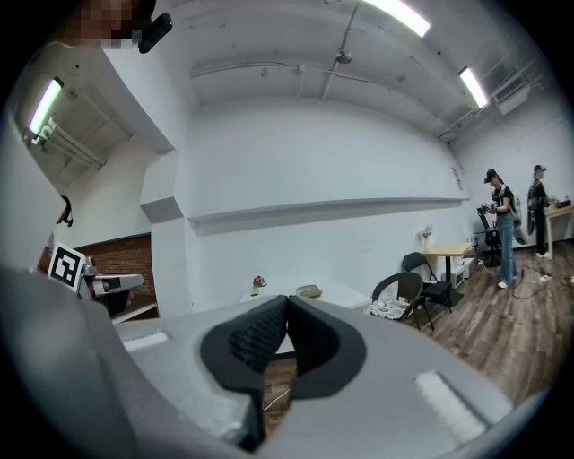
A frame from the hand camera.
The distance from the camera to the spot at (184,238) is 0.98 m.
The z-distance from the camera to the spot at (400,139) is 1.55 m.
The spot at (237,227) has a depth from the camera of 1.23 m.
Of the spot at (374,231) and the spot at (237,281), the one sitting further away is the spot at (374,231).
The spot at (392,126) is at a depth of 1.59 m.
